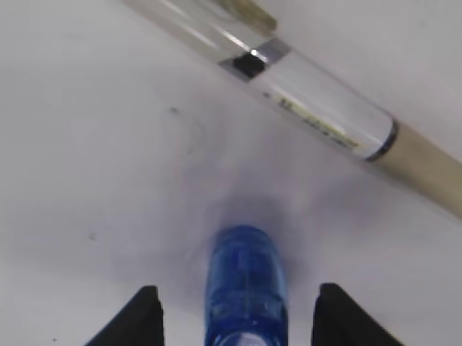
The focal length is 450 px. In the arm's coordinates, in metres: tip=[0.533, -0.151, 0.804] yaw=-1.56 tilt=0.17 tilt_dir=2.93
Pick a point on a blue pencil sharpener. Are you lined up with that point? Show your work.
Blue pencil sharpener: at (245, 309)
Where the gripper would land: (235, 298)
Error right in the image ≈ 0.003 m
Error up in the image ≈ 0.014 m (measured parallel to the ground, though from here the point appears below the landing spot)
Image right, in the arm's axes = (cos(yaw), sin(yaw)) = (cos(-1.56), sin(-1.56)) = (0.011, -1.000)
Image up, in the arm's axes = (-sin(yaw), cos(yaw)) = (1.000, 0.011)
Move = error right · image right + error up · image up = 0.003 · (0.011, -1.000) + 0.014 · (1.000, 0.011) = (0.014, -0.003) m
Goal = tip + move = (0.533, -0.151) + (0.014, -0.003) = (0.547, -0.154) m
Length of the move = √(0.014² + (-0.003)²) = 0.014 m
Lined up (within 0.02 m)? 0.014 < 0.02, so yes
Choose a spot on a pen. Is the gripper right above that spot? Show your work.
Pen: at (350, 130)
Where the gripper would land: (235, 298)
Error right in the image ≈ 0.026 m
Error up in the image ≈ 0.045 m
Image right, in the arm's axes = (cos(yaw), sin(yaw)) = (cos(-1.56), sin(-1.56)) = (0.011, -1.000)
Image up, in the arm's axes = (-sin(yaw), cos(yaw)) = (1.000, 0.011)
Move = error right · image right + error up · image up = 0.026 · (0.011, -1.000) + 0.045 · (1.000, 0.011) = (0.045, -0.026) m
Goal = tip + move = (0.533, -0.151) + (0.045, -0.026) = (0.578, -0.177) m
Length of the move = √(0.045² + (-0.026)²) = 0.052 m
Lined up (within 0.02 m)? 0.052 ≥ 0.02, so no
